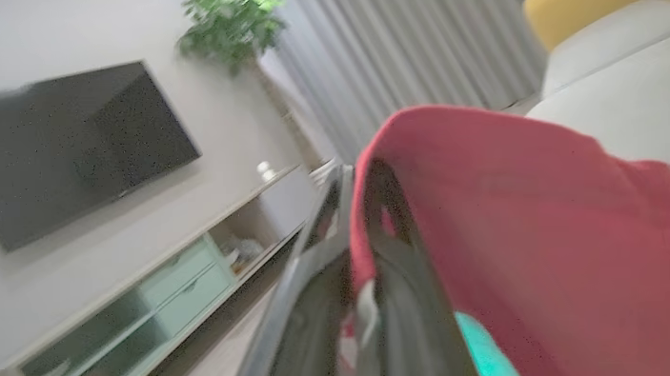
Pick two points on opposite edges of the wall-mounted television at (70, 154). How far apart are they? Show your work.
Actual span ≈ 68.7 cm
Endpoints: (35, 84), (97, 206)
Span in the image = √((97 - 35)² + (206 - 84)²) = 137 px
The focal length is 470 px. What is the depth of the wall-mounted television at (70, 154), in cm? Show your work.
Distance = focal length · actual span / span in the image = 470 · 68.7 / 137 = 235.7 cm
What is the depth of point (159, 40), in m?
3.166
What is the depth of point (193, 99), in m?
3.159
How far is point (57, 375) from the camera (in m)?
1.794
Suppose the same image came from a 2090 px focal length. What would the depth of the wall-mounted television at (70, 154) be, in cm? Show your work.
Distance = focal length · actual span / span in the image = 2090 · 68.7 / 137 = 1048.1 cm
